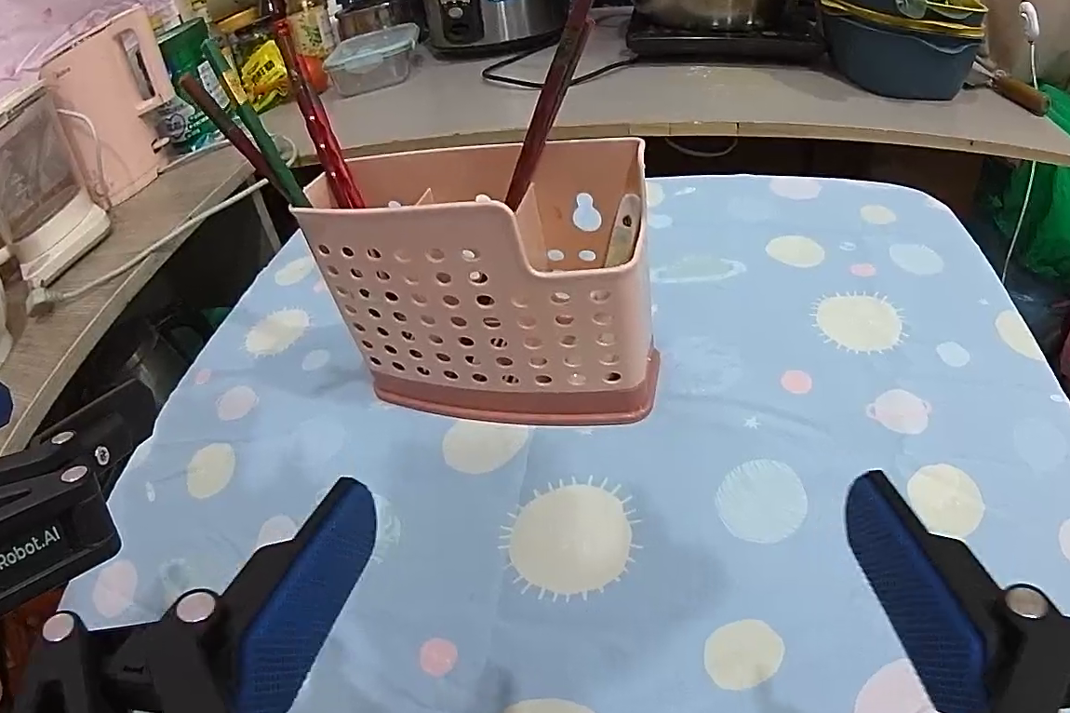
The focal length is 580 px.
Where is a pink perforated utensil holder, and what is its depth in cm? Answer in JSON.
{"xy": [476, 307], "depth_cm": 28.3}
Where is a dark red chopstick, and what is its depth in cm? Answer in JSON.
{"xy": [574, 38], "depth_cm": 23.3}
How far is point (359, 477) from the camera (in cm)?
31.1
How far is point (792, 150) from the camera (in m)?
0.639
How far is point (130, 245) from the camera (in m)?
0.451
